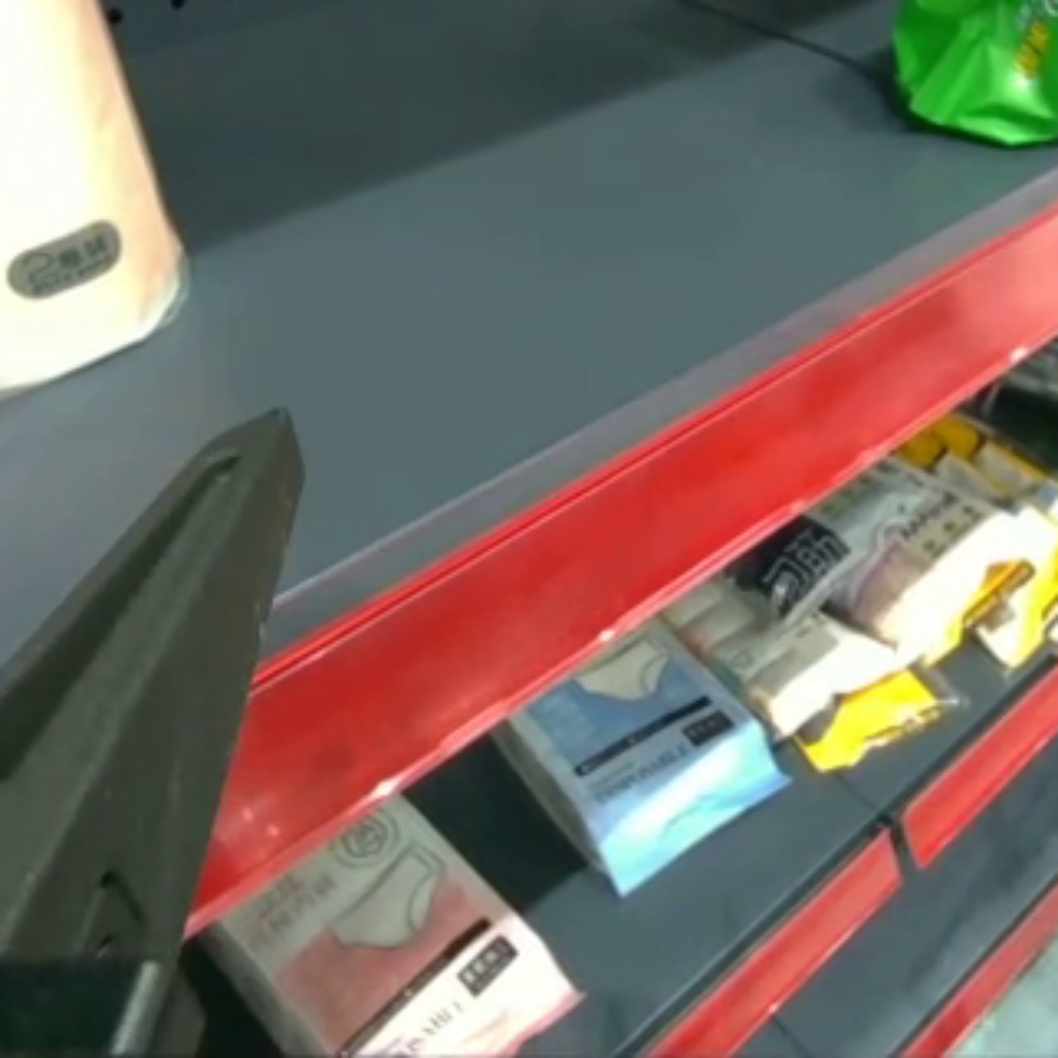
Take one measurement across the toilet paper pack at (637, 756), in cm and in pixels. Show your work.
Physical span ≈ 12.5 cm
Edge pixels: (553, 816), (728, 694)
Span in pixels = √((728 − 553)² + (816 − 694)²) = 213 px
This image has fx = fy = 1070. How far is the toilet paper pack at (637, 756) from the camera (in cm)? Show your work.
Depth = focal length × physical span ÷ span in pixels = 1070 × 12.5 ÷ 213 = 62.8 cm
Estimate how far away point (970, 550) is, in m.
0.693
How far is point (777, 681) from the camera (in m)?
0.651
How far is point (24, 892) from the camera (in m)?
0.069
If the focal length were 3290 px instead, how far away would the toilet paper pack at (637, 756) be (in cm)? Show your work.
Depth = focal length × physical span ÷ span in pixels = 3290 × 12.5 ÷ 213 = 193.1 cm
